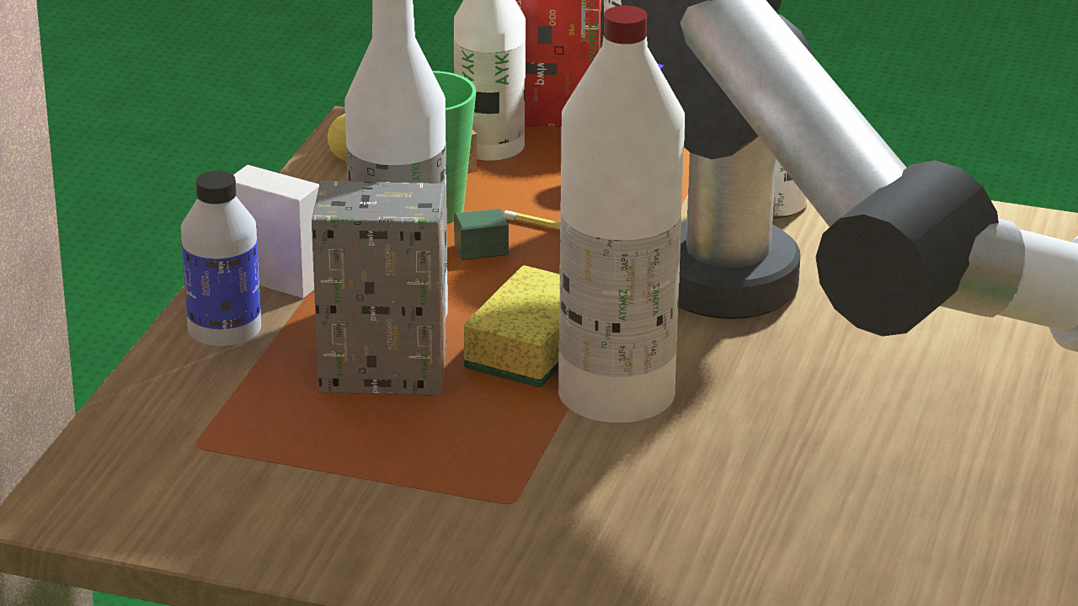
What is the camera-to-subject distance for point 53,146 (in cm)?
431.5

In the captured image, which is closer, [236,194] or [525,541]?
[525,541]

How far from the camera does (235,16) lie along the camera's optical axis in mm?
4739

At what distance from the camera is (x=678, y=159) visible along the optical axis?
6.433 ft

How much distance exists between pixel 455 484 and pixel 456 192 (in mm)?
391

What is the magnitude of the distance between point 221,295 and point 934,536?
0.58 m

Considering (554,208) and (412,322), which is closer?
(412,322)

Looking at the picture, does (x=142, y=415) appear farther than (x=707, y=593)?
Yes

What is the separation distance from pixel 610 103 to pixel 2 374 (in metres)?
0.90

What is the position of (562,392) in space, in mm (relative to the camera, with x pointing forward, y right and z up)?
(2066, 17, -67)

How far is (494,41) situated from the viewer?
235.1 cm

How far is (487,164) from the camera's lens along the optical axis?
240.1cm

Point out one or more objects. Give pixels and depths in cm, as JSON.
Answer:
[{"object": "box", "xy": [380, 287], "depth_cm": 202.9}]

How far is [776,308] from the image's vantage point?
2183mm

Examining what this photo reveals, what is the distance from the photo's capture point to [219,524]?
6.330ft

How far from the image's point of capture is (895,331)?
1826 millimetres

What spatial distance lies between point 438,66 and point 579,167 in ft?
8.68

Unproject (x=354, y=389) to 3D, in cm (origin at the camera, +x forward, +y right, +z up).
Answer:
(207.5, -13.8, -6.5)
